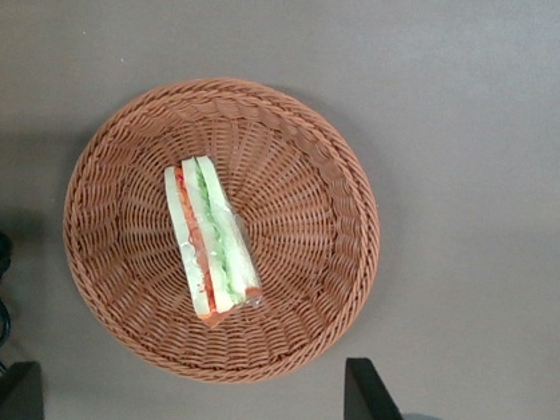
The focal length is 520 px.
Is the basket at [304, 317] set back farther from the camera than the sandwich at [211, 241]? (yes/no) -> Yes
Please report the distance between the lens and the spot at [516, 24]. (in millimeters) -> 469 mm, roughly.
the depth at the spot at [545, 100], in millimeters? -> About 486 mm from the camera.
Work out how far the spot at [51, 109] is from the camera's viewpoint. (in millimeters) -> 510 mm.
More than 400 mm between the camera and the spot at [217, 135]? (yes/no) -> Yes
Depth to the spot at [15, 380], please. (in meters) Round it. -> Roughly 0.13 m.
